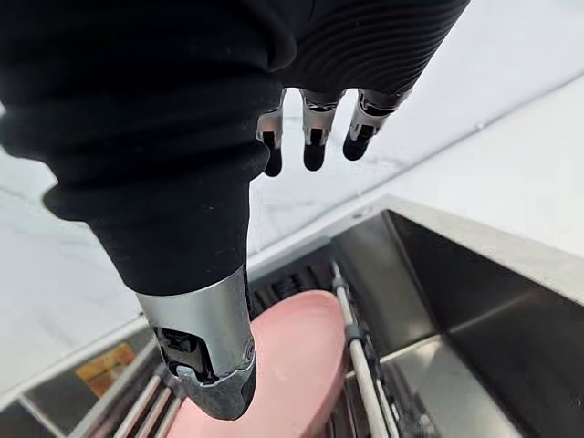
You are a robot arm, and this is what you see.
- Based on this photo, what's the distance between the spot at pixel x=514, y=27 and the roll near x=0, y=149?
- I can't spot any roll.
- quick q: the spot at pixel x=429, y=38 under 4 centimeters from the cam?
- No.
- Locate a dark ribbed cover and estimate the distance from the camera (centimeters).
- x=173, y=109, 4.5 centimeters
